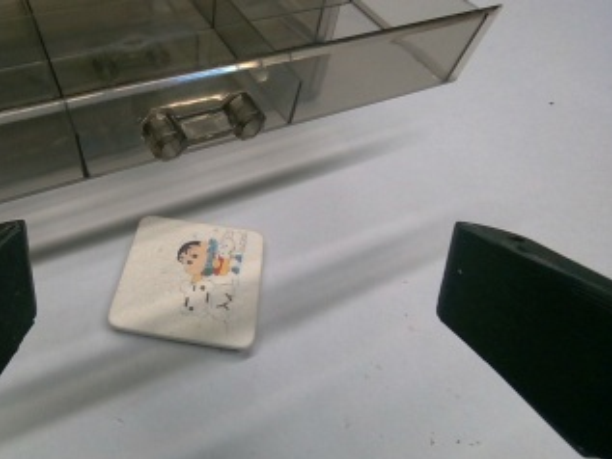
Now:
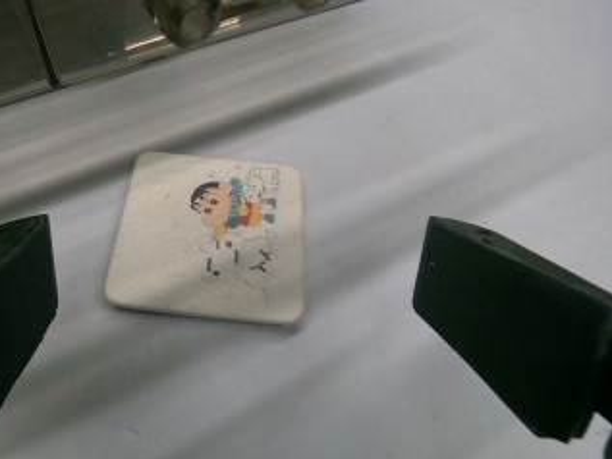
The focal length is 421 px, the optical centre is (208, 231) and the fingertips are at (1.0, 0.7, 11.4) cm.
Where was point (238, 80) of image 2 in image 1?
[224, 162]
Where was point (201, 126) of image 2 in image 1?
[192, 197]
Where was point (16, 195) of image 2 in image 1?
[46, 244]
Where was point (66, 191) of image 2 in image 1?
[85, 242]
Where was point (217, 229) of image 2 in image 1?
[195, 276]
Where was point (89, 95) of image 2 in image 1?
[110, 178]
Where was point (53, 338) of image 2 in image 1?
[65, 350]
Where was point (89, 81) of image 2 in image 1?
[110, 173]
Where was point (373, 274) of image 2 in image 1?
[311, 316]
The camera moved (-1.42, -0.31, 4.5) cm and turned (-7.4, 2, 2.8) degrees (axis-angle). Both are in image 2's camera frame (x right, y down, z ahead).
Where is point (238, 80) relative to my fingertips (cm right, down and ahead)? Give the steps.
Same point in image 1: (224, 162)
Lens distortion: small
Without the rotation = (224, 162) rotated by (7.4, -2, -2.8) degrees = (205, 104)
Disparity in x = 205 - 238 = -33 px
Pixels from centre = 205 - 208 = -3 px
Depth = (focal length × move right - pixels from centre × move ahead) / disparity = (421 × (-1.42) - (-3) × 4.5) / (-33) = (-597.82 - (-13.5)) / (-33) = -584.32 / (-33) = 17.7 cm
Right of the camera = (x - centre x) × depth / focal length = (238 - 208) × 17.7 / 421 = 1.3 cm
Down from the camera = (y - centre y) × depth / focal length = (80 - 231) × 17.7 / 421 = -6.3 cm
From the fingertips = (right, down, depth) - fingertips = (1.3, -6.3, 17.7) - (1.0, 0.7, 11.4) = (0.3, -7.0, 6.3) cm
Between the fingers? no
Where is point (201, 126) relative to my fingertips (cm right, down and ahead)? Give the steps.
Same point in image 1: (192, 197)
Lens distortion: small
Without the rotation = (192, 197) rotated by (7.4, -2, -2.8) degrees = (174, 142)
Disparity in x = 174 - 201 = -27 px
Pixels from centre = 174 - 208 = -34 px
Depth = (focal length × move right - pixels from centre × move ahead) / disparity = (421 × (-1.42) - (-34) × 4.5) / (-27) = (-597.82 - (-153)) / (-27) = -444.82 / (-27) = 16.5 cm
Right of the camera = (x - centre x) × depth / focal length = (201 - 208) × 16.5 / 421 = -0.3 cm
Down from the camera = (y - centre y) × depth / focal length = (126 - 231) × 16.5 / 421 = -4.1 cm
From the fingertips = (right, down, depth) - fingertips = (-0.3, -4.1, 16.5) - (1.0, 0.7, 11.4) = (-1.3, -4.8, 5.1) cm
Between the fingers? no
